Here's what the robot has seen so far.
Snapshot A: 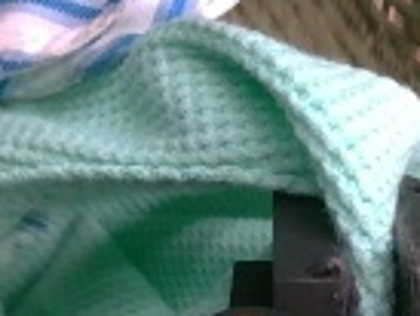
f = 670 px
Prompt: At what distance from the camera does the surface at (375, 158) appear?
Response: 93 mm from the camera.

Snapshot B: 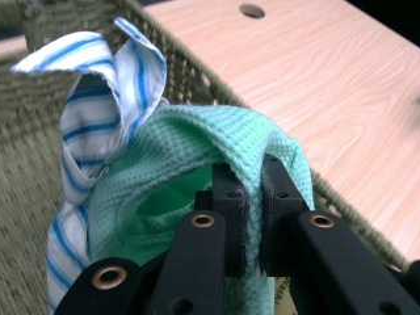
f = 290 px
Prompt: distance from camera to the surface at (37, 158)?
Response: The camera is 276 mm from the surface at (37, 158).

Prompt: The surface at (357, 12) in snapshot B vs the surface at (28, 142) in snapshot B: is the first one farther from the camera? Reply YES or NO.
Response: YES

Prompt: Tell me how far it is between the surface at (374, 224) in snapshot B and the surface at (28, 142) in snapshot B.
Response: Roughly 371 mm in a straight line.

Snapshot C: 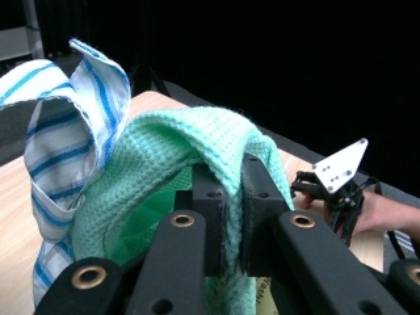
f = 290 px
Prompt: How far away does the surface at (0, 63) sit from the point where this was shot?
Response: Looks like 1793 mm.

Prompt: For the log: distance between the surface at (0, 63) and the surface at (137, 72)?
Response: I get 949 mm.

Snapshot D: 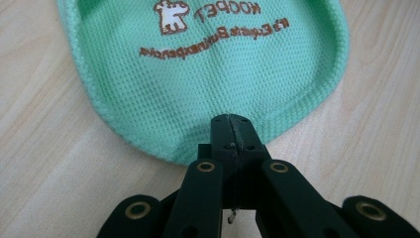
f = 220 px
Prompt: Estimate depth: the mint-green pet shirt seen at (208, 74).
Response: Close to 109 mm.

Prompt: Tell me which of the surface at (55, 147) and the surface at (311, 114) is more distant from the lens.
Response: My answer is the surface at (311, 114).

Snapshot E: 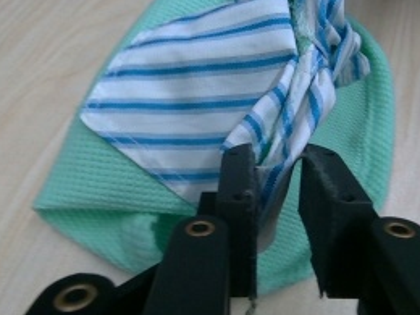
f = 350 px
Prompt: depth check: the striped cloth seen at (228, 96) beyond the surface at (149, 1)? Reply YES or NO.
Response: NO

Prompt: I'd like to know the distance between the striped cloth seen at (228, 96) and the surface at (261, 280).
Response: Somewhere around 75 mm.

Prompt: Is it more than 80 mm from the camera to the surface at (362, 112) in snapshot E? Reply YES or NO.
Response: YES

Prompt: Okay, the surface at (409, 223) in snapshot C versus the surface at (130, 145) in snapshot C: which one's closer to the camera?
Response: It looks like the surface at (130, 145) in snapshot C is nearer.

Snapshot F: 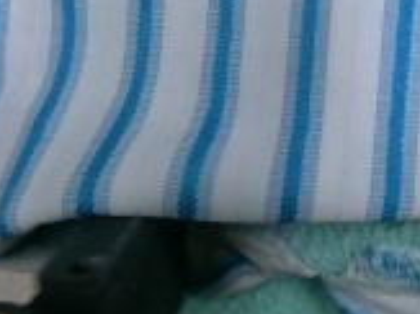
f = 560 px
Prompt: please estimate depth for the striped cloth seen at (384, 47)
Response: Estimated at 71 mm.

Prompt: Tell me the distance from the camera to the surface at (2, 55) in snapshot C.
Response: Approximately 1532 mm.

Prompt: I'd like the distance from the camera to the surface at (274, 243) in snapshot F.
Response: 83 mm or so.

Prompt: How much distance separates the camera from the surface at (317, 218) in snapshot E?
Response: It's about 83 mm away.

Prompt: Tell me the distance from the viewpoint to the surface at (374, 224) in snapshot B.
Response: It's about 305 mm away.

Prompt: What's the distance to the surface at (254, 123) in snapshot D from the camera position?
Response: Close to 100 mm.

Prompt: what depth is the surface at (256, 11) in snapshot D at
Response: About 136 mm.

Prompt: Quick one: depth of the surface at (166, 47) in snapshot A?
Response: The surface at (166, 47) in snapshot A sits about 105 mm away.

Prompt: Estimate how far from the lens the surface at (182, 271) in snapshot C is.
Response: Approximately 55 mm.

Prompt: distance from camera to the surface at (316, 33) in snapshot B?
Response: Looks like 515 mm.

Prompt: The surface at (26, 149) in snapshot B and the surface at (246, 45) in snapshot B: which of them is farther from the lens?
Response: The surface at (246, 45) in snapshot B is further.

